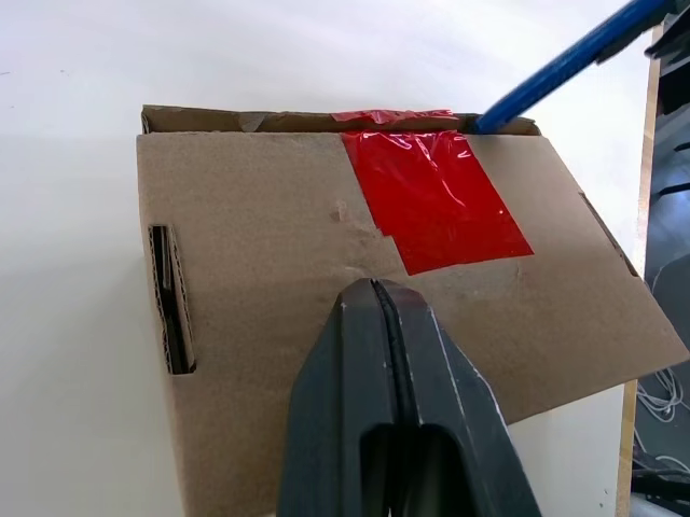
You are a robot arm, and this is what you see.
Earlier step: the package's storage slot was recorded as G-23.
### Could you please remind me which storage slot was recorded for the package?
Slot G-23

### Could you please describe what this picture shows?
A dark gripper is positioned over a brown cardboard box with red tape on it, resting on a white surface, with a blue rod at the box's far edge.

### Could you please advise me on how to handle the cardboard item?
Gently, without crushing or bending it.

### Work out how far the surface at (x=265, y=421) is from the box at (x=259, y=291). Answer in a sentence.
distance from the surface at (x=265, y=421) to the box at (x=259, y=291) is roughly 28 millimeters

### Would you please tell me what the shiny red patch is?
It looks like a piece of red adhesive tape.

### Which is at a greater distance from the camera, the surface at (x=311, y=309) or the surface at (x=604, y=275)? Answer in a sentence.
Of the surface at (x=311, y=309) and the surface at (x=604, y=275), the one farther from the camera is the surface at (x=604, y=275).

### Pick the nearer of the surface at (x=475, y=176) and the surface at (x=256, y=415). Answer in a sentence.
Looking at the surface at (x=475, y=176) and the surface at (x=256, y=415), what sits nearer the lens is the surface at (x=256, y=415).

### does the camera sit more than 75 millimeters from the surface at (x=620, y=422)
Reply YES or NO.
YES.

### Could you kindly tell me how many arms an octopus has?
An octopus has eight arms.

